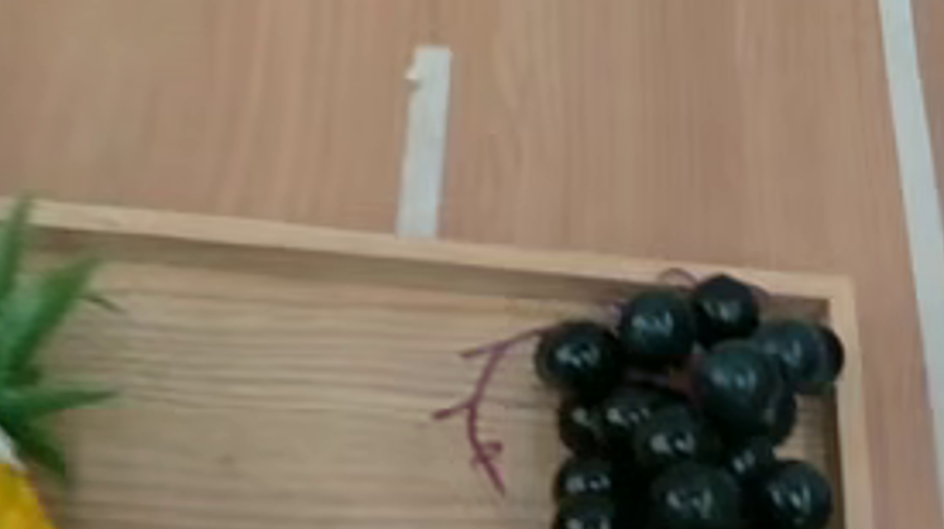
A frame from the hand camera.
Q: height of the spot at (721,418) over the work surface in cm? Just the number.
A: 5.9
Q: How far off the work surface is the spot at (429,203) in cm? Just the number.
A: 0.0
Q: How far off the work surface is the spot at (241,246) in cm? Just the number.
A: 2.2
